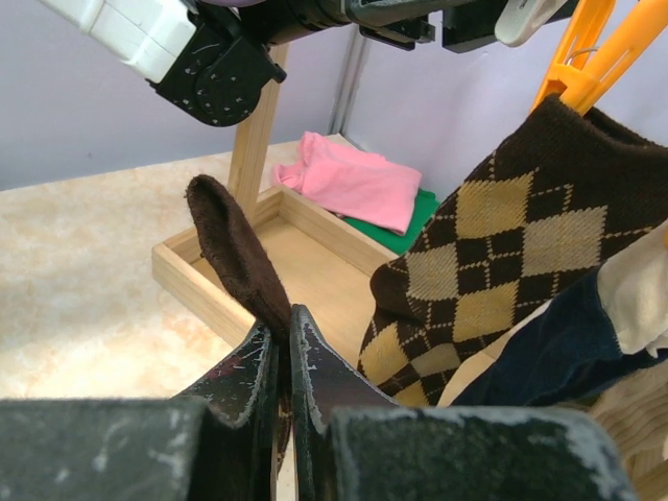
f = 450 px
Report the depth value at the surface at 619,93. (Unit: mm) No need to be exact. 606 mm
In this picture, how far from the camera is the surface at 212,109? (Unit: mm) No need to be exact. 313 mm
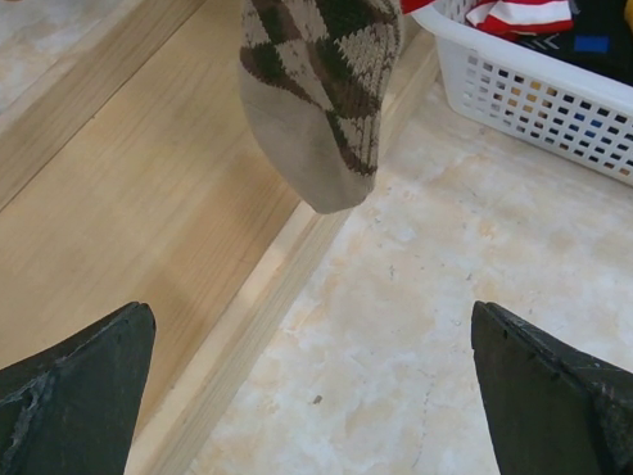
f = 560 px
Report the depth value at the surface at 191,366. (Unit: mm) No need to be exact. 283 mm
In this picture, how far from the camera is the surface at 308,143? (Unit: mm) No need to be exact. 189 mm
